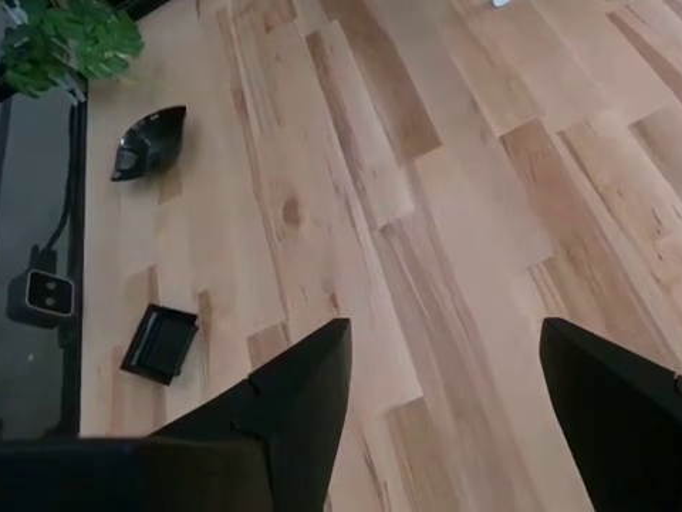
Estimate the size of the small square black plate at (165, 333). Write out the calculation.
Real size: about 6.0 cm
Edges: (147, 378), (173, 310)
Size in the image = sqrt((173 - 147)^2 + (378 - 310)^2) = 73 px
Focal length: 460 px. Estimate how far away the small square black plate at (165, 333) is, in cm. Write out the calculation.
Depth = focal length * real size / size in the image = 460 * 6.0 / 73 = 37.8 cm
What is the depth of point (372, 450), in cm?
32.6
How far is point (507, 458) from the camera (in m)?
0.297
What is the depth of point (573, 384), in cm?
8.9
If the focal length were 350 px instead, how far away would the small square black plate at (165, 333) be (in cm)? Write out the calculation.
Depth = focal length * real size / size in the image = 350 * 6.0 / 73 = 28.8 cm
